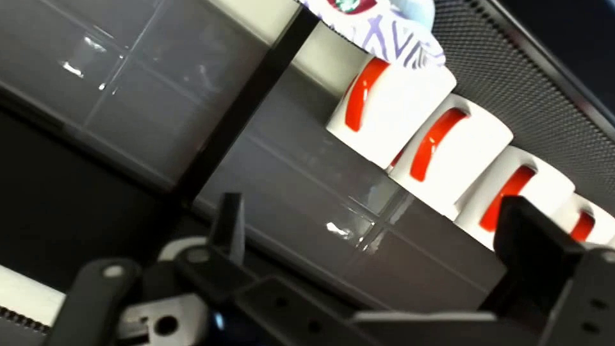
Question: Out of point [93, 311] and the dark post near [250, 102], which is closer in?
Answer: point [93, 311]

Question: In this picture, how far from the camera is point [459, 295], in cm? Just the number.
Answer: 76.4

Question: Tell me the distance from the camera to point [286, 224]. In cm, please. Just the number.
Answer: 64.3

Question: What's the depth to point [262, 232], in cm? Just the number.
Answer: 63.5

Question: I'd like the distance from the camera to point [464, 154]. In cm, please. Just the number.
Answer: 47.9

Question: From the camera, how far is point [125, 142], in cm? Just the number.
Answer: 54.6

Question: Give me the depth of point [274, 290]. In cm, please. Just the number.
Answer: 9.4

